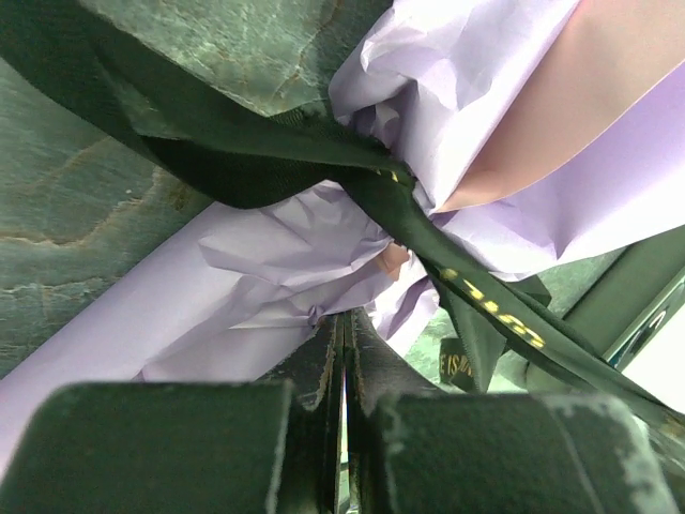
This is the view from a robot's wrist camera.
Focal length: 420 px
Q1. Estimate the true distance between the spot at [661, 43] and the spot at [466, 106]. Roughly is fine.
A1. 0.04 m

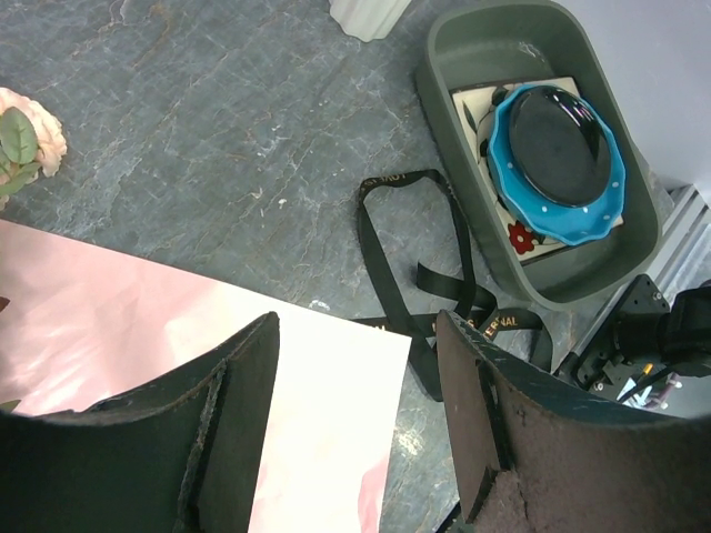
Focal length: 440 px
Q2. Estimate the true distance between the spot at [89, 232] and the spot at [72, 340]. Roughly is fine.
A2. 0.09 m

